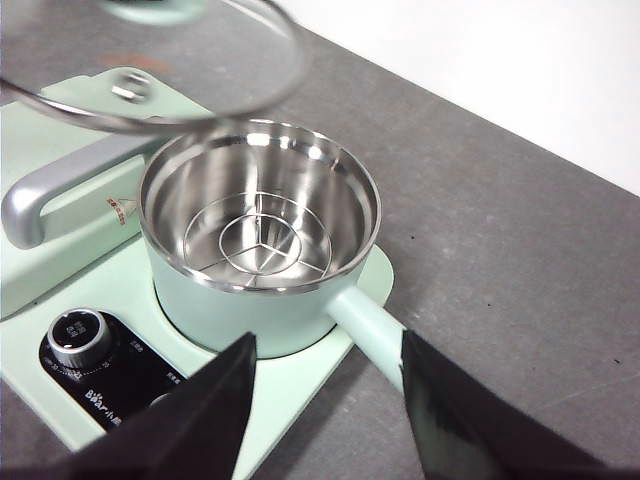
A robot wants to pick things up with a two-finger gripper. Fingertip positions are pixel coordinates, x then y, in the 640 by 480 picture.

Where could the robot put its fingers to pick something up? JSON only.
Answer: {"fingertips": [[65, 304], [104, 386]]}

